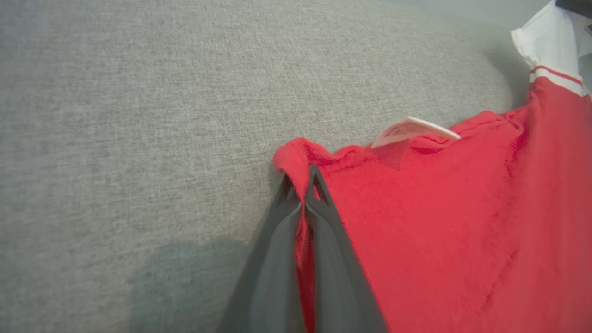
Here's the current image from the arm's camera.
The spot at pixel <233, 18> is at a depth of 5.5 inches.
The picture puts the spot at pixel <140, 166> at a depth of 3.4 inches.
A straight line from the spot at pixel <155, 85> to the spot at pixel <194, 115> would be 0.9 inches long.
